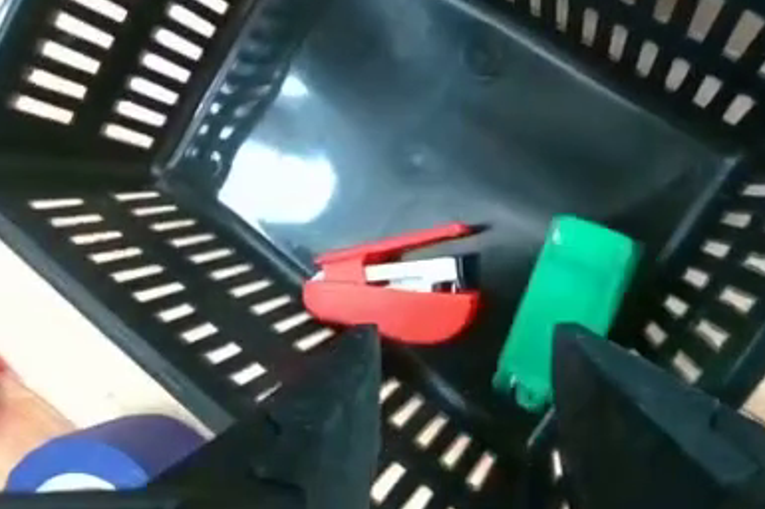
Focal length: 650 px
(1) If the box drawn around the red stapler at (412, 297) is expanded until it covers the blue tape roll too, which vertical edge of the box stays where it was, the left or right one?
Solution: right
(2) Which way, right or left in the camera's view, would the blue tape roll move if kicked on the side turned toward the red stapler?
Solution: left
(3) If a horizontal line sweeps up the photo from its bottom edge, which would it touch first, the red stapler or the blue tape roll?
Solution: the blue tape roll
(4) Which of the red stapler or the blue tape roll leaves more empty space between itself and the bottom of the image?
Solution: the red stapler
